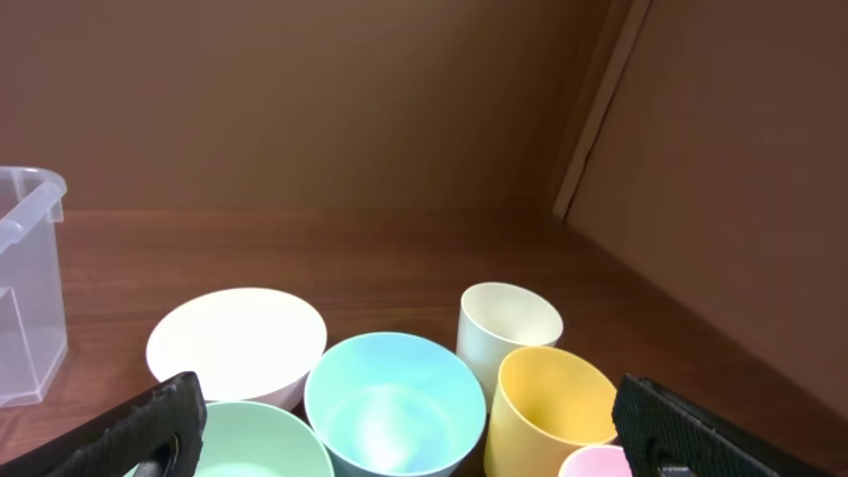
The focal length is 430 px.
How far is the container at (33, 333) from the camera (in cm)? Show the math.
Physical size ≈ 15.8 cm
Edges: (33, 168), (33, 403)
Size in the image = 403 - 168 = 235 px
Distance from the camera = focal length × physical size / size in the image = 430 × 15.8 / 235 = 28.9 cm
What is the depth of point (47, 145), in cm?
48.6
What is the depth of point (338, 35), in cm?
53.9
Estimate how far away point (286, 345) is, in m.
0.356
